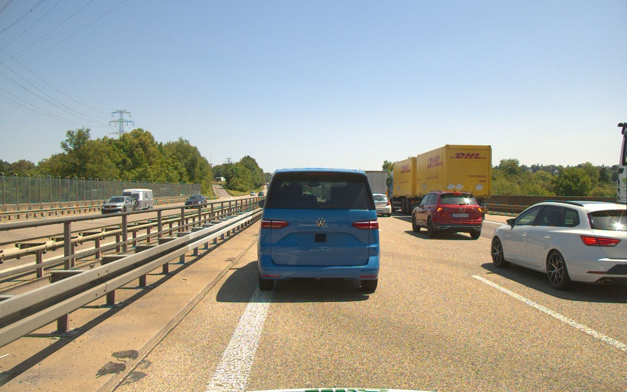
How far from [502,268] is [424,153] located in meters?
23.1

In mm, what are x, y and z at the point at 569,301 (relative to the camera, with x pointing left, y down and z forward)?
(-3671, 1509, 7722)

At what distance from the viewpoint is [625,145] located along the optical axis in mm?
12611

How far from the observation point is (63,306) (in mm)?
4479

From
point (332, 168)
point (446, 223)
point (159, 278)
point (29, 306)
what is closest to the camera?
point (29, 306)

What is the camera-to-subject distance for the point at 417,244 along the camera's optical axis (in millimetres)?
16036

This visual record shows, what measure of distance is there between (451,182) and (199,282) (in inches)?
873

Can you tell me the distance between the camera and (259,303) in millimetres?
7492

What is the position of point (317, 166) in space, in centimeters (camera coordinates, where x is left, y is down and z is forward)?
(2, -38, 810)

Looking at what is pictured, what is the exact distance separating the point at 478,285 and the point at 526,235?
1.84 metres

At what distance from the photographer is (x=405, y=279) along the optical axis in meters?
9.46

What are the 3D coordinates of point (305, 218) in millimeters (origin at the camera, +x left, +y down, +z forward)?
(185, 342, 7522)

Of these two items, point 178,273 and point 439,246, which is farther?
point 439,246

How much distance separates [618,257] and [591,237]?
1.49ft

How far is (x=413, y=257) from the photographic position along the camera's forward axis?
12.7m

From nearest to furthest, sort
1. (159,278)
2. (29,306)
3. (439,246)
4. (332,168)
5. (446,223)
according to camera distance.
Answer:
1. (29,306)
2. (332,168)
3. (159,278)
4. (439,246)
5. (446,223)

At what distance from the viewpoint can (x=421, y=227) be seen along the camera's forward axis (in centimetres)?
2151

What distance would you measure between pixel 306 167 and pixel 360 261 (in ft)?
5.38

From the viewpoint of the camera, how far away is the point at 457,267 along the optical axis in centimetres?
1114

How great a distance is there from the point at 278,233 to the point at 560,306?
4.10 metres

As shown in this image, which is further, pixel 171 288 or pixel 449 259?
pixel 449 259

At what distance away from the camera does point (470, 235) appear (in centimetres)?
1965
